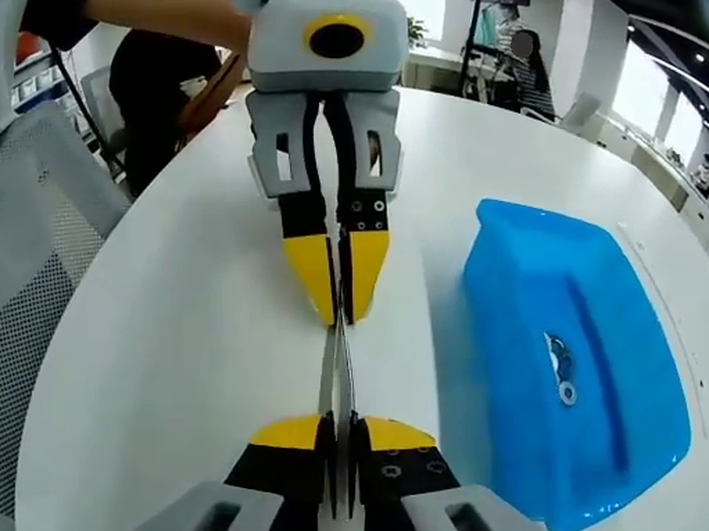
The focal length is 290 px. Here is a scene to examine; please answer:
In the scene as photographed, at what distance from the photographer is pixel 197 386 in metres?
0.12

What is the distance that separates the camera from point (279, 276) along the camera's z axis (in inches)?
6.88

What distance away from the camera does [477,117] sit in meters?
0.47

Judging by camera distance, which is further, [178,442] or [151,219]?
[151,219]

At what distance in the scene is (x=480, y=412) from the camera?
0.12m

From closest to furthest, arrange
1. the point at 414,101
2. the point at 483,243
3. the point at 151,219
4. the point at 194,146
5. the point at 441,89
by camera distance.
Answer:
the point at 483,243 < the point at 151,219 < the point at 194,146 < the point at 414,101 < the point at 441,89

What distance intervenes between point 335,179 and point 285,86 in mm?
130

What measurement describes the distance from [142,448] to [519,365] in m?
0.18

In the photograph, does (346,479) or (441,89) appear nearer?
(346,479)

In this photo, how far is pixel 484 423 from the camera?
119 millimetres

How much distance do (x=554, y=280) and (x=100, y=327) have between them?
32.2cm

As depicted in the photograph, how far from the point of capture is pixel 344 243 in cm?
14.6

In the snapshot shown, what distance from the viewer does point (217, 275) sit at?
17.2cm

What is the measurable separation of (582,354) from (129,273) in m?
0.32

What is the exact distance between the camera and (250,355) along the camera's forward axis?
13.7cm

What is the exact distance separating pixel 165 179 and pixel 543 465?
0.37 meters

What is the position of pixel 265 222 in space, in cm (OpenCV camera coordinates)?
(-6.6, -3.3, 20.9)

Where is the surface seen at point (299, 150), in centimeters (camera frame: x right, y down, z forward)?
(-2.7, -5.8, 13.6)

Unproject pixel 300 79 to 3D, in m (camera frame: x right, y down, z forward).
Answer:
(-0.026, -0.093, 0.123)

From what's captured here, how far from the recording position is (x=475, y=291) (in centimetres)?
16.2

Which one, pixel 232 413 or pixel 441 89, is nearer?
pixel 232 413

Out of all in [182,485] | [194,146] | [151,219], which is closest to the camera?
[182,485]

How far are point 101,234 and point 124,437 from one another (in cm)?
21.0
